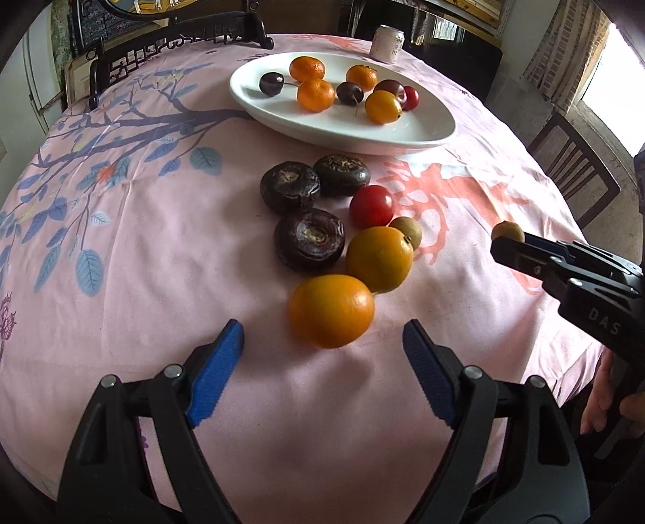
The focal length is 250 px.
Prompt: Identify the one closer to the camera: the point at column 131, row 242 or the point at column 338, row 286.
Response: the point at column 338, row 286

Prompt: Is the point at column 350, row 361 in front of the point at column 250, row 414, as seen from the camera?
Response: no

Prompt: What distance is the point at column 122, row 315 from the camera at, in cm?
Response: around 10.9 centimeters

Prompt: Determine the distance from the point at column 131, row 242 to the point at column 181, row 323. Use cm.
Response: around 7.2 centimeters

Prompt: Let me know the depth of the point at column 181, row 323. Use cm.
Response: around 11.6 centimeters

